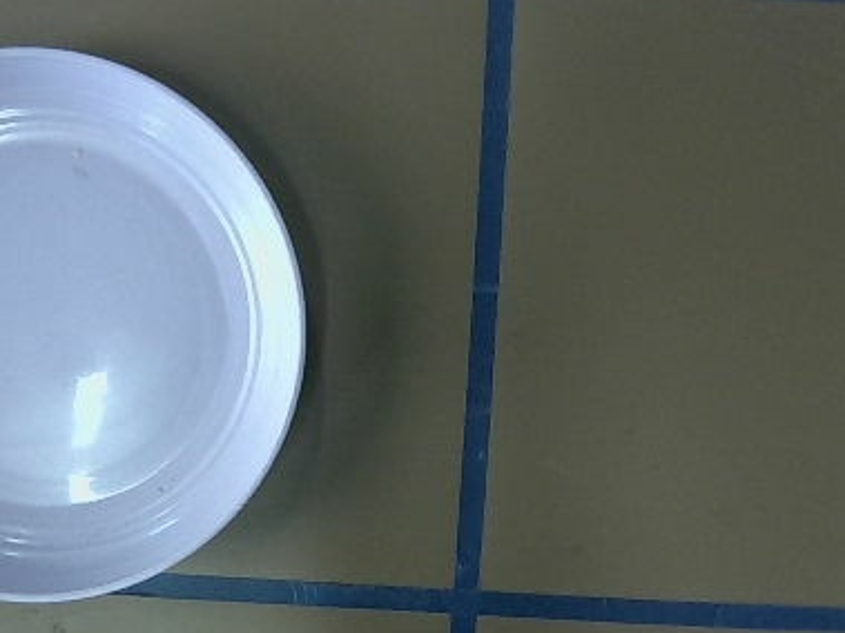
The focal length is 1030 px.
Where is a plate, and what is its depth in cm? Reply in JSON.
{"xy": [30, 310], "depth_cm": 39.7}
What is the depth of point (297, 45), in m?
0.390
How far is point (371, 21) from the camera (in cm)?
38.9
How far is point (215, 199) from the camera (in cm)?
38.7
